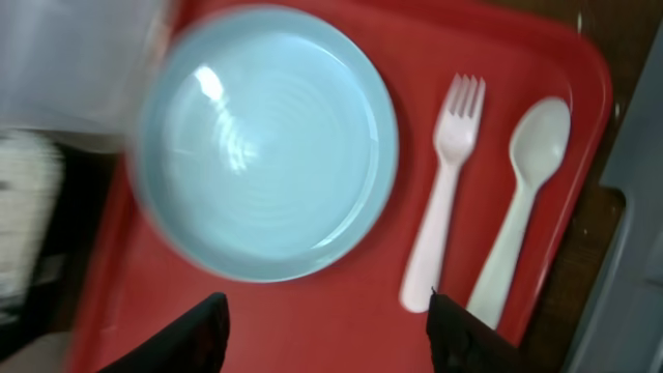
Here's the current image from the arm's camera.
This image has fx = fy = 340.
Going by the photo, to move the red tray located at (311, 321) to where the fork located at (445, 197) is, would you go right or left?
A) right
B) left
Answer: A)
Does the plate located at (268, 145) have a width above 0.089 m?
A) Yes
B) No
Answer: A)
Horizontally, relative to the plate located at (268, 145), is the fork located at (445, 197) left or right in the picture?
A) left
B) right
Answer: B)
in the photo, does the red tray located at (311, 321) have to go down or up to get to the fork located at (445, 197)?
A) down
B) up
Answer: B)
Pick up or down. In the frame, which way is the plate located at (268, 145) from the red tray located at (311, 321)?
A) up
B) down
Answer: A)
